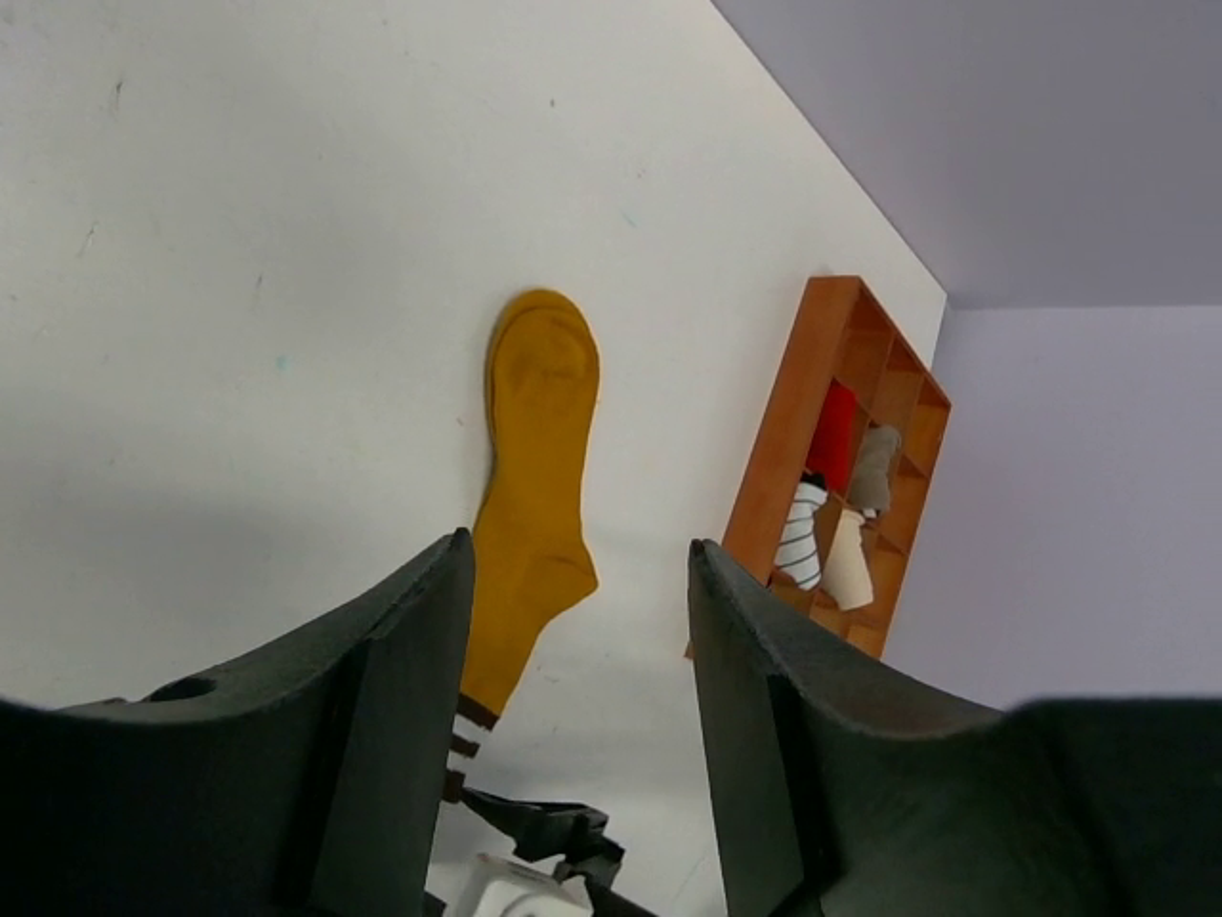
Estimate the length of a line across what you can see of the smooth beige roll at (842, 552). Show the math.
Actual span ~ 8.0 cm
Endpoints: (838, 519), (850, 610)
Span in pixels = sqrt((850 - 838)**2 + (610 - 519)**2) = 92 px
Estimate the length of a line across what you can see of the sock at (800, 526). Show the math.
Actual span ~ 9.0 cm
Endpoints: (796, 585), (804, 474)
Span in pixels = sqrt((804 - 796)**2 + (585 - 474)**2) = 111 px
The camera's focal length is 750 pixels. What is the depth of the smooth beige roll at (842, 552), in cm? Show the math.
Distance = focal length * actual span / span in pixels = 750 * 8.0 / 92 = 65.2 cm
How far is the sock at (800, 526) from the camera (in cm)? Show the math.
Distance = focal length * actual span / span in pixels = 750 * 9.0 / 111 = 60.8 cm
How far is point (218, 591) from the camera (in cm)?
33.8
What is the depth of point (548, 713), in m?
0.50
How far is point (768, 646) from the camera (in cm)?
9.0
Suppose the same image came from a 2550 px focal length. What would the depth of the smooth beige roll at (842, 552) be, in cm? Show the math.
Distance = focal length * actual span / span in pixels = 2550 * 8.0 / 92 = 221.7 cm
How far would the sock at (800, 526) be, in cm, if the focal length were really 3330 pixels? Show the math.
Distance = focal length * actual span / span in pixels = 3330 * 9.0 / 111 = 270.0 cm
